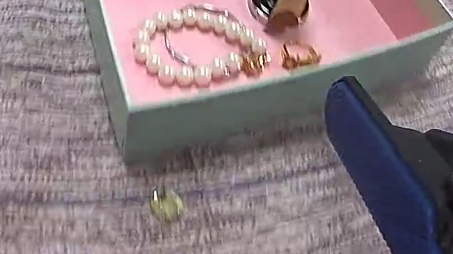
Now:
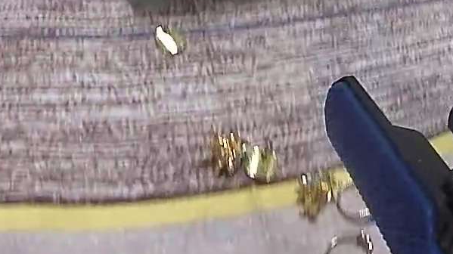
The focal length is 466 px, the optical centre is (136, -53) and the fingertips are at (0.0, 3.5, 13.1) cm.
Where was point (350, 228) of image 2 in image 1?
out of view
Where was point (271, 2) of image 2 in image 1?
[274, 152]
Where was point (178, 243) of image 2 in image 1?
out of view
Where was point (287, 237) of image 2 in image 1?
out of view
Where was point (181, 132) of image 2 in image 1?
out of view
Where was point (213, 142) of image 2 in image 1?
out of view
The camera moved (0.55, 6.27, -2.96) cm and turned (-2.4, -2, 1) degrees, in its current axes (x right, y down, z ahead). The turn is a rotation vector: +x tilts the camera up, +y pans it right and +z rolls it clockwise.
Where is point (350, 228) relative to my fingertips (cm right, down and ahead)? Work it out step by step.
Match in image 1: out of view, so can't triangulate
Estimated depth ≈ 14.2 cm
Right of the camera ≈ 8.2 cm
Down from the camera ≈ 10.9 cm
Offset = (right, down, depth) − fingertips = (8.2, 10.9, 14.2) − (0.0, 3.5, 13.1) = (8.2, 7.4, 1.1) cm
Between the fingers? no
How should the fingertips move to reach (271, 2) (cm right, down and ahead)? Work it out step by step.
Match in image 1: (274, 152)
Lens distortion: too large to triangulate
Estimated depth ≈ 24.0 cm
Right of the camera ≈ 7.2 cm
Down from the camera ≈ 2.9 cm
Offset = (right, down, depth) − fingertips = (7.2, 2.9, 24.0) − (0.0, 3.5, 13.1) = (7.2, -0.6, 10.9) cm
Between the fingers? no
